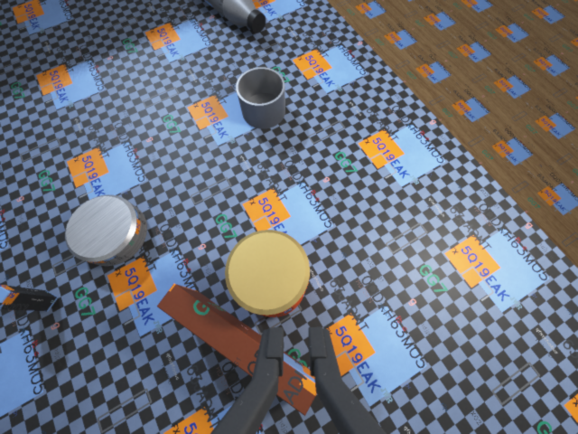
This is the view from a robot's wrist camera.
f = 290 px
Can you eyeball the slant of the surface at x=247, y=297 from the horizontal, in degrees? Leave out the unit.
1

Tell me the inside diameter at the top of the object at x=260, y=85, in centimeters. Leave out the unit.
6

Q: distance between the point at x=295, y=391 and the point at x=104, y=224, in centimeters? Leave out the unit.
28

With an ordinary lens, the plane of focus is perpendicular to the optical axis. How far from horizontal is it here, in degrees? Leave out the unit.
20

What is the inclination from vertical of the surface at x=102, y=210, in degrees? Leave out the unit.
90

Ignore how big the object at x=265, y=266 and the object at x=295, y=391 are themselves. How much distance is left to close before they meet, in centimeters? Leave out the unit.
2

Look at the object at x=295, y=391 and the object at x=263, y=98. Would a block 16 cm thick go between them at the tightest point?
yes

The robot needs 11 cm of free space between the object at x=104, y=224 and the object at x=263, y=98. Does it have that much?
yes

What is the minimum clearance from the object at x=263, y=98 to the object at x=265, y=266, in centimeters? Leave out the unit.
19

